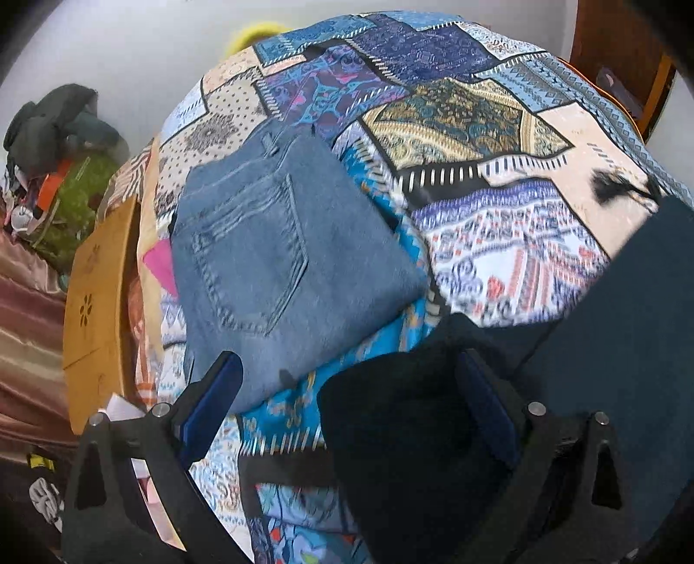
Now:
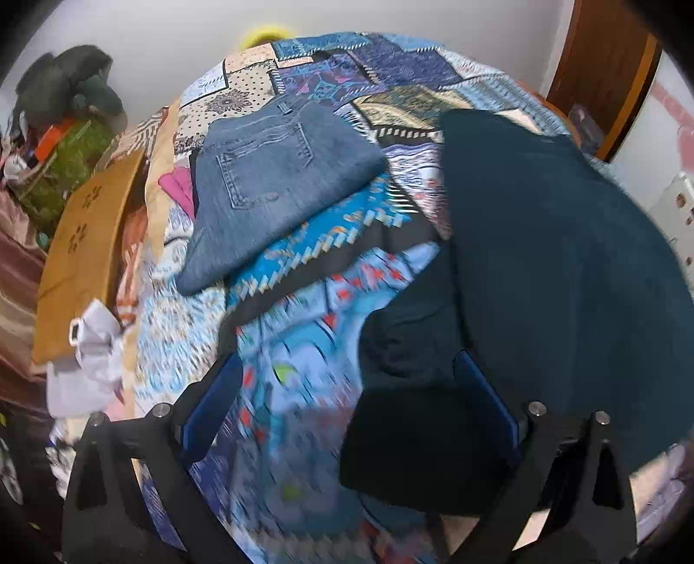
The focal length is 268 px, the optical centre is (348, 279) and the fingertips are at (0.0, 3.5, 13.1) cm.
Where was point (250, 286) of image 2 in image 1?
[261, 441]
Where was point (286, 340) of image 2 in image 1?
[307, 535]
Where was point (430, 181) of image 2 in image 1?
[492, 287]
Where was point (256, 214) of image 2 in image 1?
[247, 349]
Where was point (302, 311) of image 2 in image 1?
[319, 517]
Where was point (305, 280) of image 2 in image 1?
[317, 477]
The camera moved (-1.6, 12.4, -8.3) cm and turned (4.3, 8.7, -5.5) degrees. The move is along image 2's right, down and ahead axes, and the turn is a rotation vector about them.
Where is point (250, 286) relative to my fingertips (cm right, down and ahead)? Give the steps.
Same point in image 1: (261, 441)
Lens distortion: too large to triangulate
Depth ≈ 23.2 cm
Right of the camera ≈ -8.8 cm
Down from the camera ≈ 0.6 cm
From the fingertips = (right, down, depth) − fingertips = (-8.8, 0.6, 23.2) − (0.0, 3.5, 13.1) = (-8.8, -2.9, 10.1) cm
Between the fingers? no
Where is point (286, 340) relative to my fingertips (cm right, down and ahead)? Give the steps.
Same point in image 1: (307, 535)
Lens distortion: too large to triangulate
Depth ≈ 17.4 cm
Right of the camera ≈ -4.1 cm
Down from the camera ≈ 4.1 cm
From the fingertips = (right, down, depth) − fingertips = (-4.1, 4.1, 17.4) − (0.0, 3.5, 13.1) = (-4.1, 0.6, 4.3) cm
Between the fingers? no
